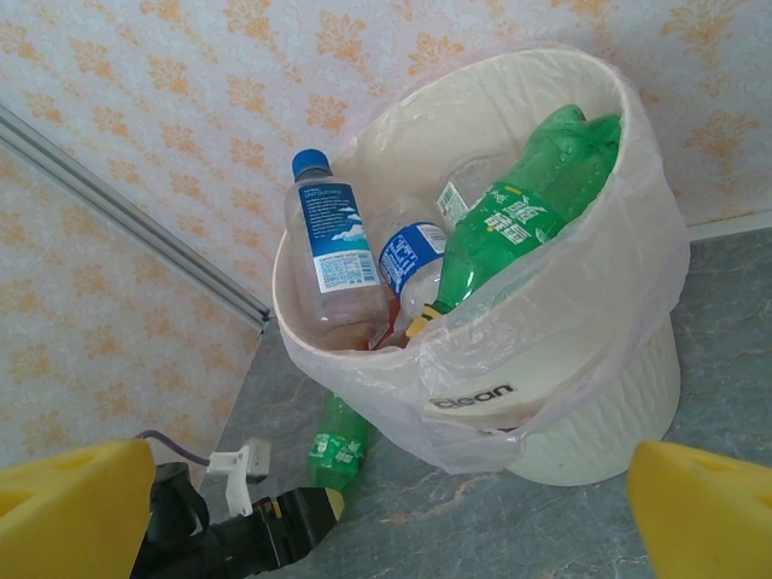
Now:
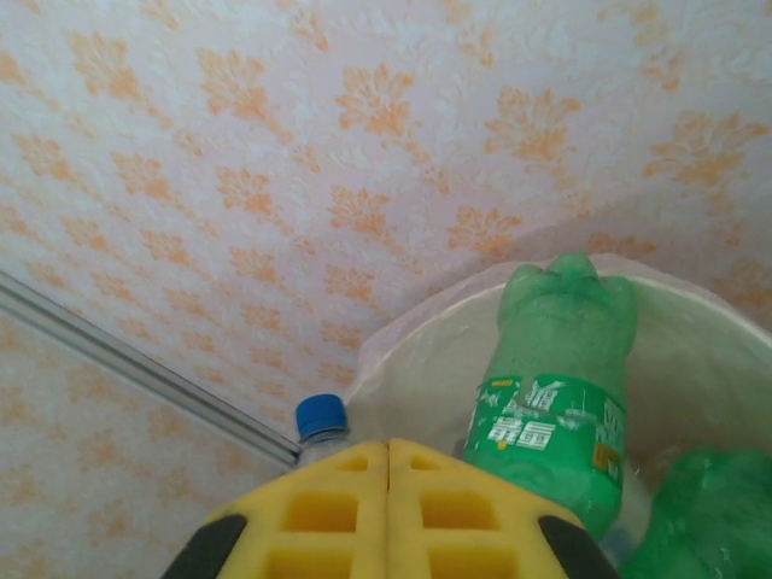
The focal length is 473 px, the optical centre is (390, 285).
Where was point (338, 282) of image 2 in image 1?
[317, 113]
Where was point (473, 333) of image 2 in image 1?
[423, 120]
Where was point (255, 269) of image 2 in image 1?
[247, 99]
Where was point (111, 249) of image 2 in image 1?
[116, 77]
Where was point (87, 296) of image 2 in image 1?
[83, 133]
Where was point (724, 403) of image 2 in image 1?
hidden
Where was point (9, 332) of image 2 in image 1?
[6, 163]
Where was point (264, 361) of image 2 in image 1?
[244, 204]
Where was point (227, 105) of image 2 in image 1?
out of view
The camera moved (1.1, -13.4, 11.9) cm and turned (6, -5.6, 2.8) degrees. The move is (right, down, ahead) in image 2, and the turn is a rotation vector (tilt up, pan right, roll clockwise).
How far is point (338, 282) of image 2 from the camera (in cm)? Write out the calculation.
Match in image 1: (317, 113)
Lens distortion: small
With the camera's turn undone = (317, 113) rotated by (-6, 5.6, -2.8) degrees = (359, 171)
Disparity in y = 171 − 282 = -111 px
Pixels from centre = 171 − 285 = -114 px
Depth = (focal length × move down − pixels from centre × move ahead) ÷ disparity = (473 × (-13.4) − (-114) × 11.9) ÷ (-111) = (-6338.2 − (-1356.6)) ÷ (-111) = -4981.6 ÷ (-111) = 44.9 cm
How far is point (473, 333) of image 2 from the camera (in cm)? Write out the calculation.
Match in image 1: (423, 120)
Lens distortion: small
With the camera's turn undone = (423, 120) rotated by (-6, 5.6, -2.8) degrees = (461, 170)
Disparity in y = 170 − 333 = -163 px
Pixels from centre = 170 − 285 = -115 px
Depth = (focal length × move down − pixels from centre × move ahead) ÷ disparity = (473 × (-13.4) − (-115) × 11.9) ÷ (-163) = (-6338.2 − (-1368.5)) ÷ (-163) = -4969.7 ÷ (-163) = 30.5 cm
